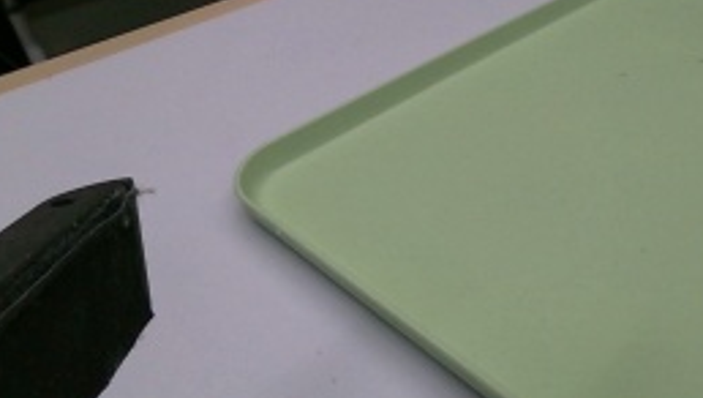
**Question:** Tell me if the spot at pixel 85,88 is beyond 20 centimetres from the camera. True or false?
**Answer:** True.

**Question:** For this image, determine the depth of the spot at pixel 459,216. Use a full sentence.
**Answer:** The scene depth at the spot at pixel 459,216 is 24.3 centimetres.

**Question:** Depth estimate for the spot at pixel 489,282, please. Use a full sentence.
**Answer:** In camera coordinates, the spot at pixel 489,282 has a depth of 21.3 centimetres.

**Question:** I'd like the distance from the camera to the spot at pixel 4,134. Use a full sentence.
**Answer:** Measured from the camera, the spot at pixel 4,134 is 35.4 centimetres away.

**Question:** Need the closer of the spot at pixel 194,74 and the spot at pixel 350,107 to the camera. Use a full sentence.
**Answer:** Between the spot at pixel 194,74 and the spot at pixel 350,107, the lens is nearest to the spot at pixel 350,107.

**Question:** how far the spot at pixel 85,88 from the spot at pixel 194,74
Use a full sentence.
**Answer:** The segment joining the spot at pixel 85,88 and the spot at pixel 194,74 has a length of 7.0 centimetres.

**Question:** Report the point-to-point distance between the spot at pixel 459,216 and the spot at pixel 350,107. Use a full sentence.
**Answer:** The spot at pixel 459,216 and the spot at pixel 350,107 are 9.7 centimetres apart.

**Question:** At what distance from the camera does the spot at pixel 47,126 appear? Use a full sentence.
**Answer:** The scene depth at the spot at pixel 47,126 is 35.6 centimetres.

